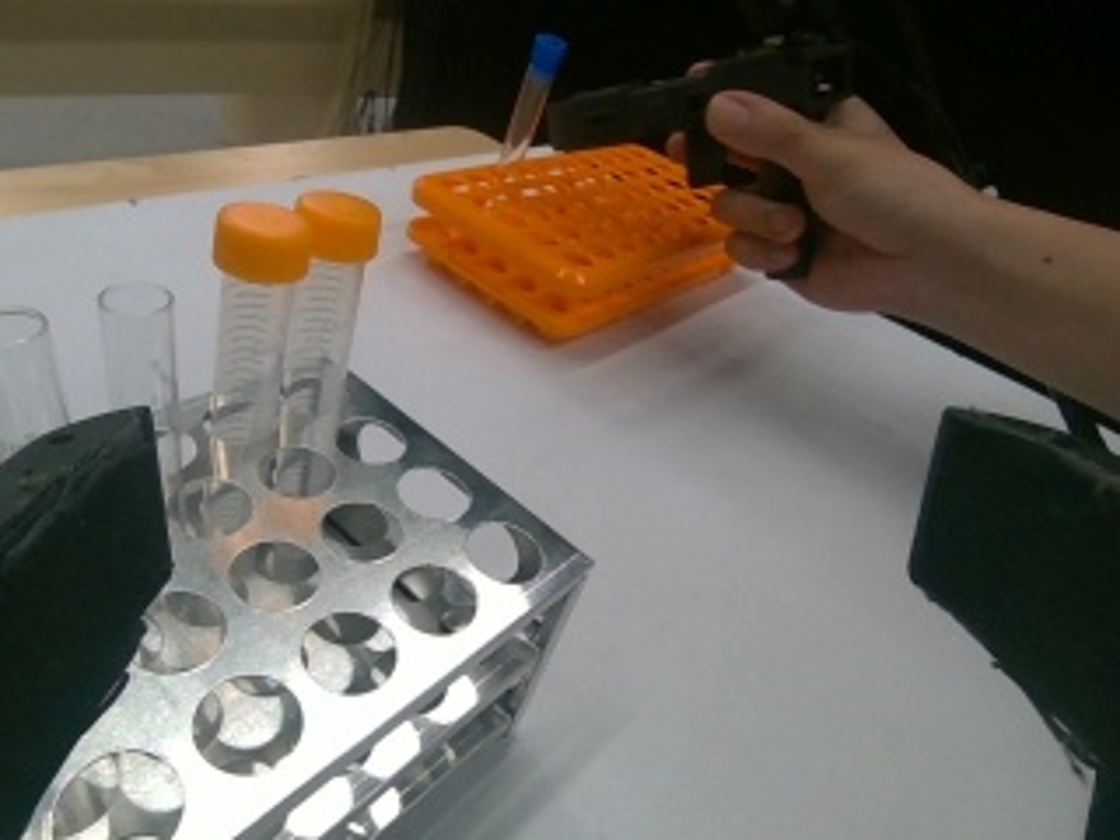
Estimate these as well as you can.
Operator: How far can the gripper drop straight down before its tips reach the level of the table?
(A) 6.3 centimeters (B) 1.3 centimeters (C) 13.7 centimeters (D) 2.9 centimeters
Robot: (C) 13.7 centimeters
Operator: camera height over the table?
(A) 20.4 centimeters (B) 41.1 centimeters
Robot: (A) 20.4 centimeters
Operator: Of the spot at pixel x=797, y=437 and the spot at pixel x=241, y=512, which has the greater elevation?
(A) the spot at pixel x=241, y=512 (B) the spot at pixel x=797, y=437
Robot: (A) the spot at pixel x=241, y=512
